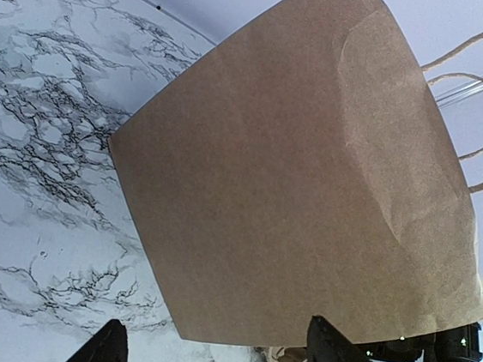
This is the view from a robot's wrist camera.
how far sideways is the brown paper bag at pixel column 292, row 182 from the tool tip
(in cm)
Roughly 5.3 centimeters to the right for the brown paper bag at pixel column 292, row 182.
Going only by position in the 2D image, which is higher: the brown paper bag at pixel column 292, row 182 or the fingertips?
The brown paper bag at pixel column 292, row 182 is higher in the 2D image.
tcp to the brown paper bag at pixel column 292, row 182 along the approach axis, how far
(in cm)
Roughly 11.5 centimeters ahead of the tips.
